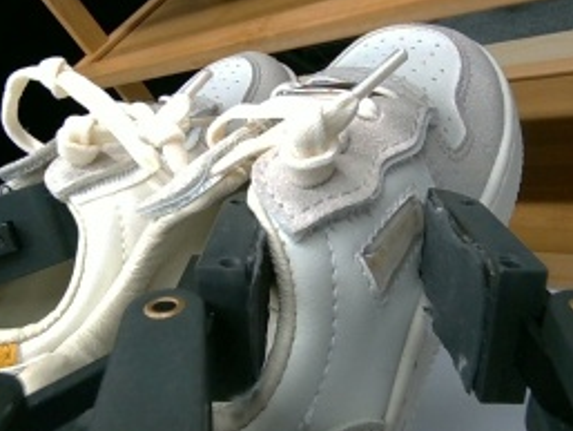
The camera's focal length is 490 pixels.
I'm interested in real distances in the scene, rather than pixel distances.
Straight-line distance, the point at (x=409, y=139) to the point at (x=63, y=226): 9.5 cm.
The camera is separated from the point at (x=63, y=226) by 13.5 cm.
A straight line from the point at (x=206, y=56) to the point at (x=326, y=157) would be 18.4 cm long.
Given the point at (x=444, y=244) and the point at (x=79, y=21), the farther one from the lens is the point at (x=79, y=21).
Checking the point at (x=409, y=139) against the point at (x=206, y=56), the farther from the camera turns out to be the point at (x=206, y=56).
